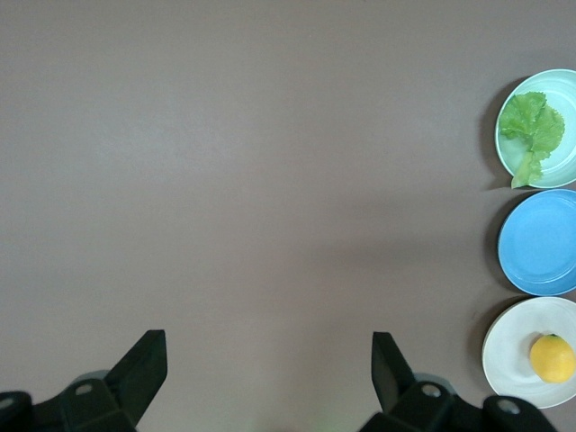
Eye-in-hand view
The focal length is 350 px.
- What's the z-distance of the spot at (104, 288) from the camera? Tell me briefly.
- I'd estimate 641 millimetres.
- distance camera the spot at (32, 238)
Tell me briefly.
- Roughly 623 millimetres.
- Please verify whether the lens is less than 2000 millimetres from the spot at (320, 268).
- Yes
- From the spot at (153, 336), how far is the spot at (129, 247)? Tell me briefly.
- Best guess: 542 millimetres.
- What's the straight distance from the spot at (320, 268) over to the spot at (529, 282)? Tell me briefly.
- Roughly 396 millimetres.
- Taking the spot at (153, 336) as the reference, how far behind it is the spot at (165, 20) in depth? Tell me briefly.
- Around 429 millimetres, I think.
- is the spot at (529, 282) closer than 500 millimetres to the camera
- No
